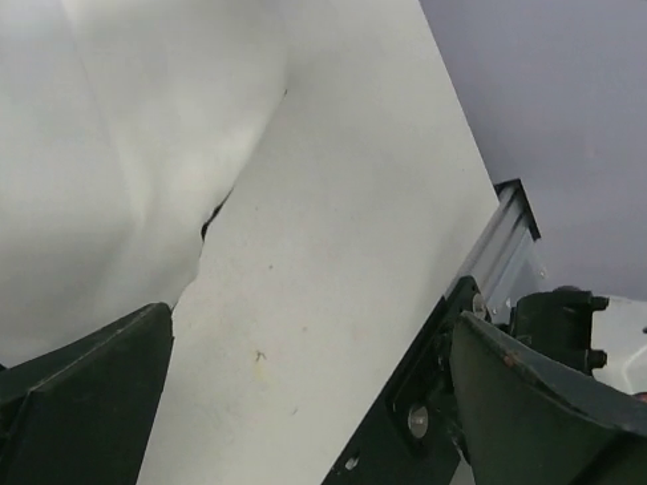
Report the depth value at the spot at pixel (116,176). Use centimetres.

21.5

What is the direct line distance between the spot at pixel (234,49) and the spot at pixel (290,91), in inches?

6.2

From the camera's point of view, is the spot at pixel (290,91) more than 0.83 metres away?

no

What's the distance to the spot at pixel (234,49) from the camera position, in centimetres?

25.3

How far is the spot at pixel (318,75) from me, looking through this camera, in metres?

0.436

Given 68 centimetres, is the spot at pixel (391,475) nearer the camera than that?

yes

